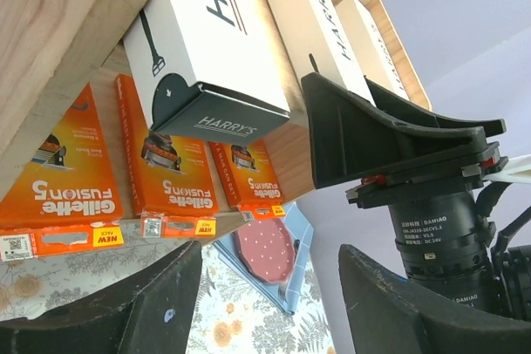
Looking through the wrist camera, on which side of the gripper would you not find the orange pack @ column 173, row 192: left or right?
right

Is there more horizontal room between the orange pack @ column 173, row 192 and the right edge of the photo than between it and the left edge?
yes

